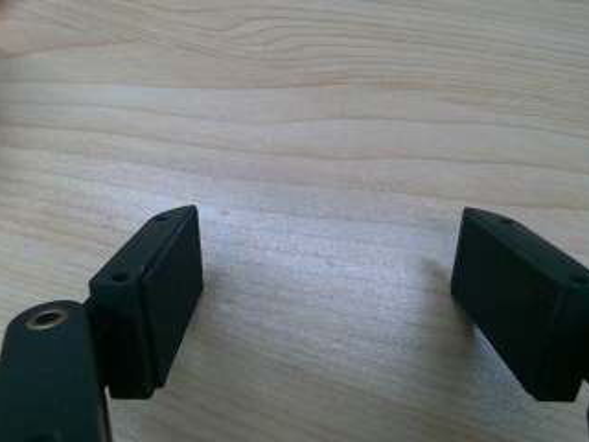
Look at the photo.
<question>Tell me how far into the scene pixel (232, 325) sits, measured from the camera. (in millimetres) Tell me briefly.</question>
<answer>Relative to the camera, pixel (232, 325) sits at a depth of 99 mm.</answer>
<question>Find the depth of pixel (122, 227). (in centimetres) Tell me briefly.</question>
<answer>Pixel (122, 227) sits 11.3 cm from the camera.</answer>
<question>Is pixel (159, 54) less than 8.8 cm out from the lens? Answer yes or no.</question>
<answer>no</answer>
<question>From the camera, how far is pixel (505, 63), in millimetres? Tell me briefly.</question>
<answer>Relative to the camera, pixel (505, 63) sits at a depth of 144 mm.</answer>
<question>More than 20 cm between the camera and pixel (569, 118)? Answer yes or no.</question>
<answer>no</answer>
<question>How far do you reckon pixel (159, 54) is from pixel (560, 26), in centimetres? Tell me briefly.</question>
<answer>Straight-line distance, pixel (159, 54) to pixel (560, 26): 15.4 cm.</answer>
